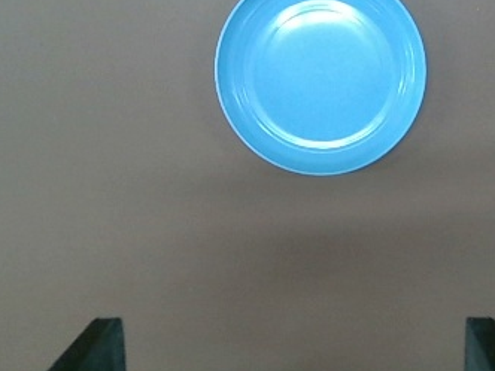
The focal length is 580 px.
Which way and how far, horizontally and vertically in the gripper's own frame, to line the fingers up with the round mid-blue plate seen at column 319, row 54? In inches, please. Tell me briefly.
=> Go 0.1in to the left and 3.3in up.
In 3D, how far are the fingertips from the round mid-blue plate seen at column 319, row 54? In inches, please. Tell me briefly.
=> It's 16.2in.
